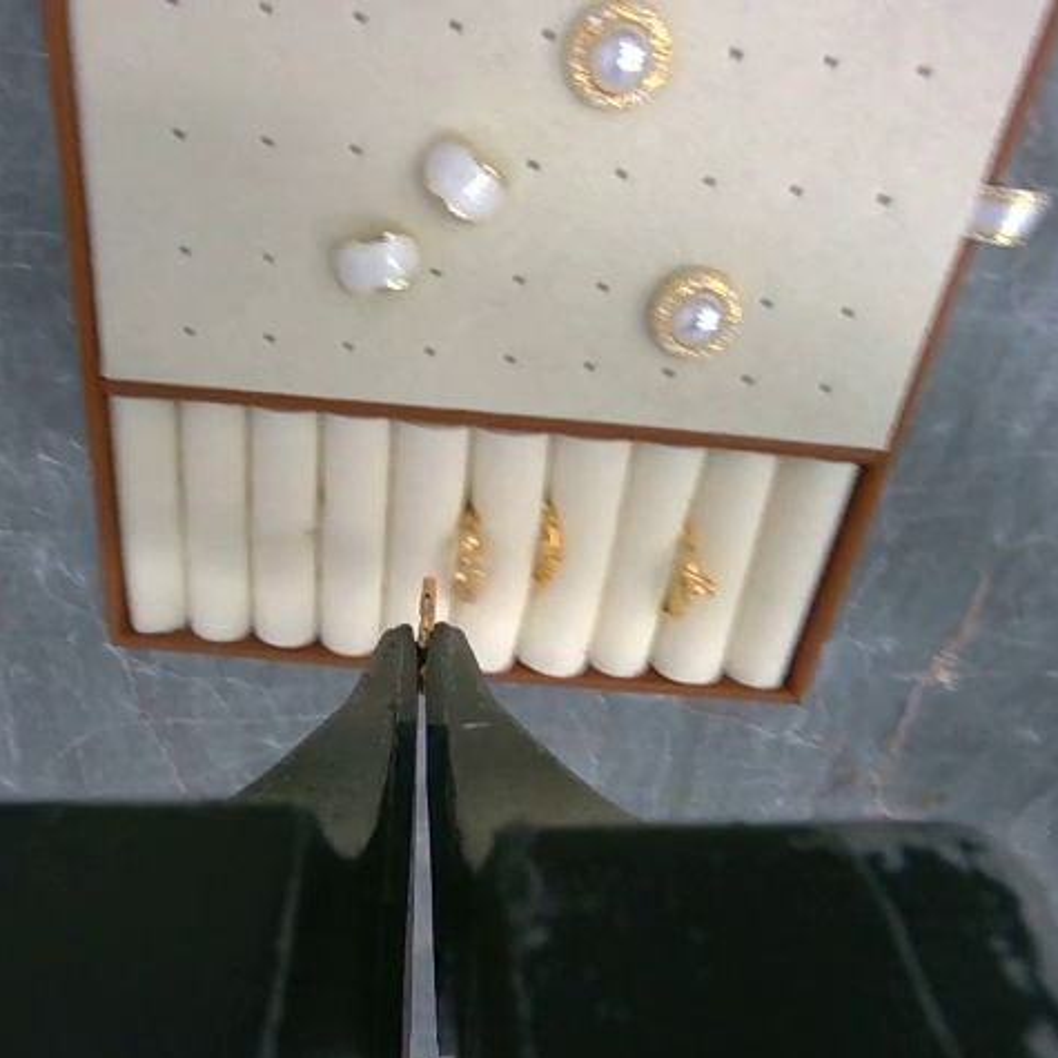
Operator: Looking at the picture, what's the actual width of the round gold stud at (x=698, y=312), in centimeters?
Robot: 1.6 centimeters
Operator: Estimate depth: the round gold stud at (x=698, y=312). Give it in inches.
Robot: 5.9 inches
